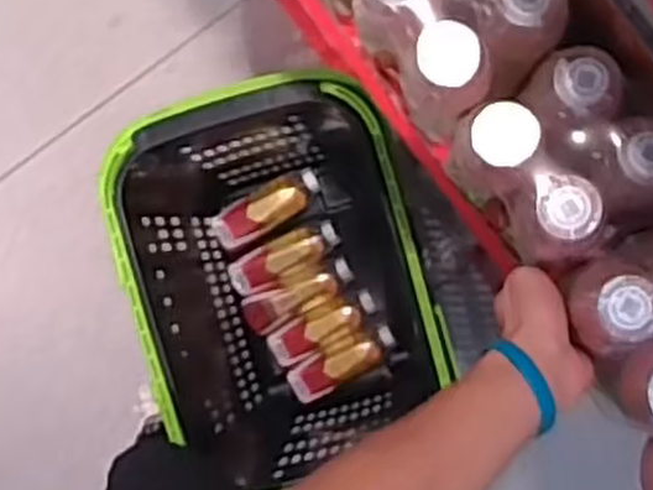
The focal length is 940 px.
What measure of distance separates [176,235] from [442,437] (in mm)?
920

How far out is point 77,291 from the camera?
5.552 ft

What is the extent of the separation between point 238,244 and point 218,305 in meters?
0.10

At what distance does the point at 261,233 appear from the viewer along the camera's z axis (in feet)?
5.13

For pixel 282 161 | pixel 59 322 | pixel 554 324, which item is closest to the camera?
pixel 554 324

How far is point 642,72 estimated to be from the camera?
0.66m

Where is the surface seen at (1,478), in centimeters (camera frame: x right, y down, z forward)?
(-58.0, 41.7, 170.5)

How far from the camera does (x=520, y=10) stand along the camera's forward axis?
62.9cm

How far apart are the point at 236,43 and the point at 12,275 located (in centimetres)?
59.1

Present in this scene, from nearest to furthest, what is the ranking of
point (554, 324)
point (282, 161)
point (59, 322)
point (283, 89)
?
point (554, 324) < point (283, 89) < point (282, 161) < point (59, 322)

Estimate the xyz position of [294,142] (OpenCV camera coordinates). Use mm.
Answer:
(-51, -168, 1545)

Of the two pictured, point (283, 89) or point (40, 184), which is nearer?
point (283, 89)

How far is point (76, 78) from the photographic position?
185.0 cm

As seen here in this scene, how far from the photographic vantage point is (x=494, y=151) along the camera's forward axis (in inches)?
24.84

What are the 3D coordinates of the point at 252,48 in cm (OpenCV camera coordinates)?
(-13.5, -36.0, 173.4)

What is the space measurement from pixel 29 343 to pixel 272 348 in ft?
1.52

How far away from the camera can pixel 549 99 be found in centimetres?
63.6

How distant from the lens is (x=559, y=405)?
2.016ft

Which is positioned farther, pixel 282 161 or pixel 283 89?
pixel 282 161

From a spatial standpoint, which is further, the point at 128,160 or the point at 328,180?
the point at 328,180

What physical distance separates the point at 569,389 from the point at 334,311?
38.43 inches

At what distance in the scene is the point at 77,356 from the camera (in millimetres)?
1688

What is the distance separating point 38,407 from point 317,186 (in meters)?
0.65
